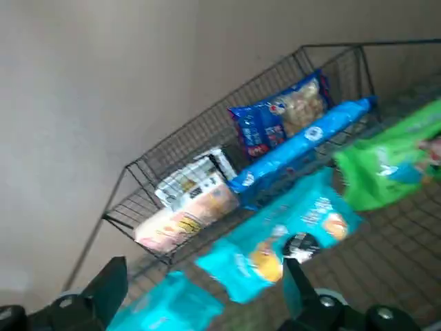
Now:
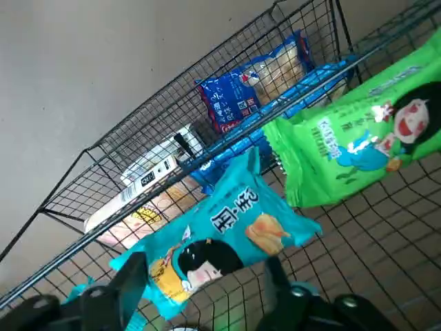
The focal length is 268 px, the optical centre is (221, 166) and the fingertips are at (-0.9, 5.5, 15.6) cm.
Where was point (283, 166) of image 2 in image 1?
[348, 180]
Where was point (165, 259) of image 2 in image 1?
[264, 251]
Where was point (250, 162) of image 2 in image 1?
[325, 178]
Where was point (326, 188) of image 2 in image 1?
[378, 196]
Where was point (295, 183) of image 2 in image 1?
[355, 192]
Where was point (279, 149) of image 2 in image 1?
[346, 168]
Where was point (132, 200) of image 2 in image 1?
[182, 210]
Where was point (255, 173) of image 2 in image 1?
[328, 186]
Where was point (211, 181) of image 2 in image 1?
[251, 195]
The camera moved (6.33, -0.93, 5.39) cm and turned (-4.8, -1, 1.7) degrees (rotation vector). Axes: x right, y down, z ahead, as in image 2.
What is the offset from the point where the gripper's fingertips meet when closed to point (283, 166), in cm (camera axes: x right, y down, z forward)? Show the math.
Same point in image 1: (348, 180)
Lens distortion: small
With the camera's turn undone = (348, 180) rotated by (4.8, 1, -1.7) degrees = (354, 154)
Disparity in x = 354 - 283 = 71 px
Pixels from centre = 354 - 221 = 133 px
Depth = (focal length * move right - pixels from centre * move ahead) / disparity = (268 * 6.33 - 133 * 5.39) / 71 = (1696.44 - 716.87) / 71 = 979.57 / 71 = 13.8 cm
Right of the camera = (x - centre x) * depth / focal length = (283 - 221) * 13.8 / 268 = 3.2 cm
Down from the camera = (y - centre y) * depth / focal length = (166 - 166) * 13.8 / 268 = 0.0 cm
From the fingertips = (right, down, depth) - fingertips = (3.2, 0.0, 13.8) - (-0.9, 5.5, 15.6) = (4.1, -5.5, -1.8) cm
Between the fingers? no
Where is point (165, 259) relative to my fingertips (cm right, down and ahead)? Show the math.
Same point in image 1: (264, 251)
Lens distortion: small
With the camera's turn undone = (264, 251) rotated by (4.8, 1, -1.7) degrees = (270, 226)
Disparity in x = 270 - 165 = 105 px
Pixels from centre = 270 - 221 = 49 px
Depth = (focal length * move right - pixels from centre * move ahead) / disparity = (268 * 6.33 - 49 * 5.39) / 105 = (1696.44 - 264.11) / 105 = 1432.33 / 105 = 13.6 cm
Right of the camera = (x - centre x) * depth / focal length = (165 - 221) * 13.6 / 268 = -2.8 cm
Down from the camera = (y - centre y) * depth / focal length = (259 - 166) * 13.6 / 268 = 4.7 cm
From the fingertips = (right, down, depth) - fingertips = (-2.8, 4.7, 13.6) - (-0.9, 5.5, 15.6) = (-1.9, -0.8, -2.0) cm
Between the fingers? yes
